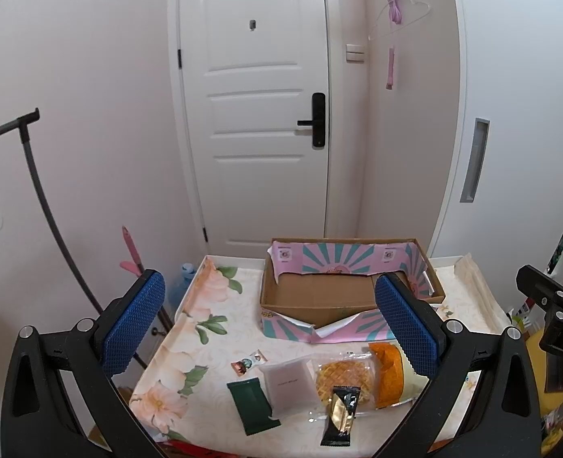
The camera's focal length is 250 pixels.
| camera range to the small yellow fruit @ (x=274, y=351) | no small yellow fruit in view |
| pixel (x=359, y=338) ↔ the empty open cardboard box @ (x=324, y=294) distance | 5 in |
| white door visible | yes |
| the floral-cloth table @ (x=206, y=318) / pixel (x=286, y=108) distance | 40 in |
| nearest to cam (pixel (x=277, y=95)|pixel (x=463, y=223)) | pixel (x=463, y=223) |
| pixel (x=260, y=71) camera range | 40 in |
